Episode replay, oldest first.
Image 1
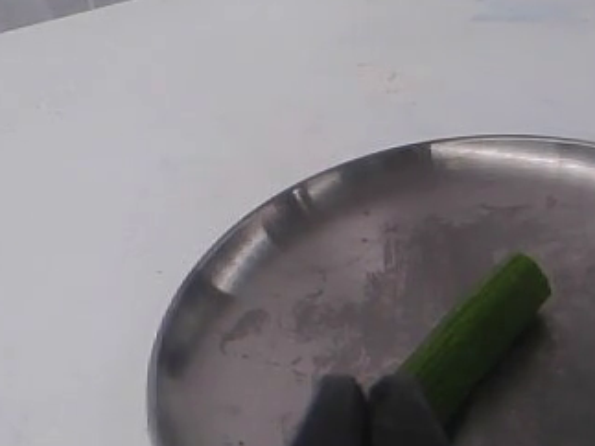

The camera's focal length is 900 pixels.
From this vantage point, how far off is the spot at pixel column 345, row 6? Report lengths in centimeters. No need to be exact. 63 centimeters.
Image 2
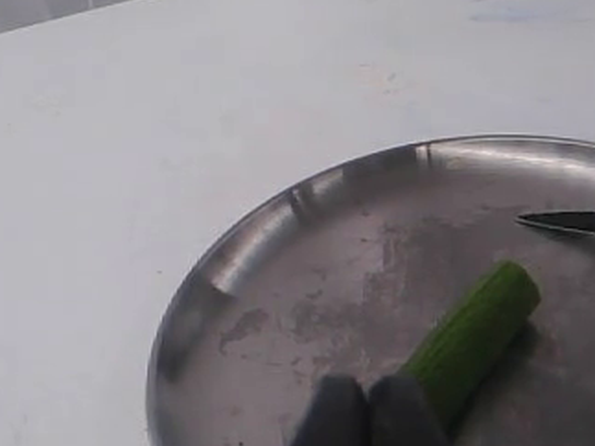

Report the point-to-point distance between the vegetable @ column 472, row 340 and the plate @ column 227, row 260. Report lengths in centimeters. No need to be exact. 12 centimeters.
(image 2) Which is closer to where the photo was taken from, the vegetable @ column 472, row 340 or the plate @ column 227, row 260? The vegetable.
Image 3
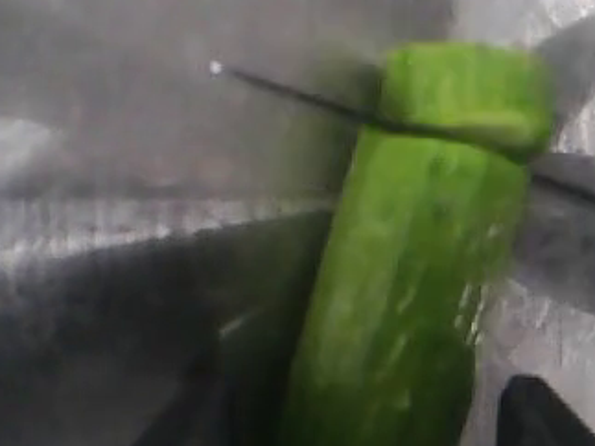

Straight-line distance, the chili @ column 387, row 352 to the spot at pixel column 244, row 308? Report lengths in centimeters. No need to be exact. 2 centimeters.
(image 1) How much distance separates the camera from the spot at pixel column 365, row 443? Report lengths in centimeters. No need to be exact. 10 centimeters.
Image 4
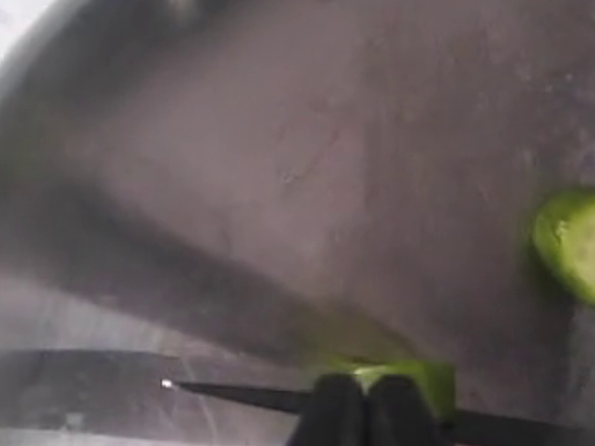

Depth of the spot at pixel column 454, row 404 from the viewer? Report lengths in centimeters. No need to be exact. 17 centimeters.
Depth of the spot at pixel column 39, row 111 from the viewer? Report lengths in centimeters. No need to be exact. 15 centimeters.
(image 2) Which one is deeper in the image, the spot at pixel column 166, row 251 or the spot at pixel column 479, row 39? The spot at pixel column 479, row 39.
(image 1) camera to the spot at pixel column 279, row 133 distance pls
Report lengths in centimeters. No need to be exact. 50 centimeters.
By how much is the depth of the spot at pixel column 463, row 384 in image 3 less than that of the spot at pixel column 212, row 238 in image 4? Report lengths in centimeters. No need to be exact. 5 centimeters.
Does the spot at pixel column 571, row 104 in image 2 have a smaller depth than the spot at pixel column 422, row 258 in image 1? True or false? False.
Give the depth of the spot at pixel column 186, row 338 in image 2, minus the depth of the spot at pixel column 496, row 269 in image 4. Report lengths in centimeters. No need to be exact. 18 centimeters.
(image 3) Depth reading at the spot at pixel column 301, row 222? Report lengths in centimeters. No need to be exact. 12 centimeters.
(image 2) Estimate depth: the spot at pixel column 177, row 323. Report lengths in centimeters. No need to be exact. 36 centimeters.
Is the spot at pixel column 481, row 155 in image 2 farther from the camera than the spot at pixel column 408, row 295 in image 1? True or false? True.
